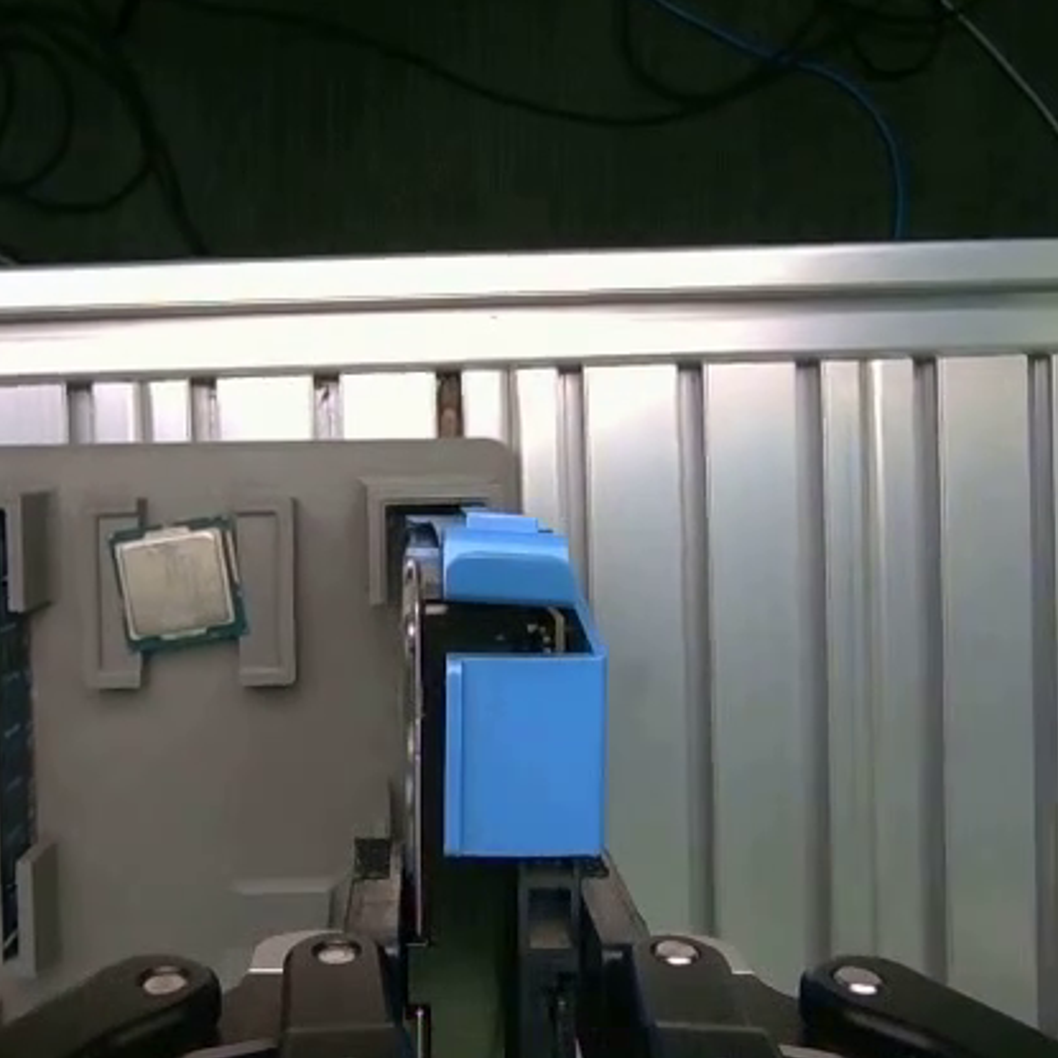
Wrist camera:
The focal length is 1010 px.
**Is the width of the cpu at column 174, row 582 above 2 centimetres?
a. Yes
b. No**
a.

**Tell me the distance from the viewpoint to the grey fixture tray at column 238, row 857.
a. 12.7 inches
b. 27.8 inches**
a.

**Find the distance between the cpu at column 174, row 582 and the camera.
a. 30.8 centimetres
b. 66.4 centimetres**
a.

